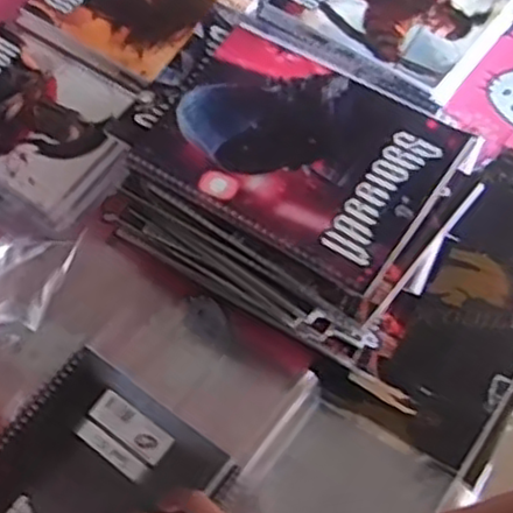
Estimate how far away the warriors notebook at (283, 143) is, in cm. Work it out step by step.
Edges: (192, 70), (431, 208)
Actual size ~ 19.5 cm
Apparent size = sqrt((431 - 192)**2 + (208 - 70)**2) = 276 px
Focal length ~ 790 px
Depth = focal length * actual size / apparent size = 790 * 19.5 / 276 = 55.8 cm
